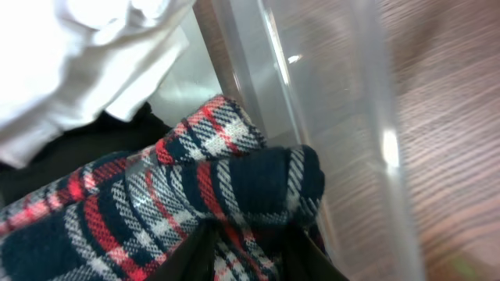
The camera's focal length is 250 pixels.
- What about the plaid cloth located at [157, 204], within 5.7 cm of the jaw tips? True or false?
= True.
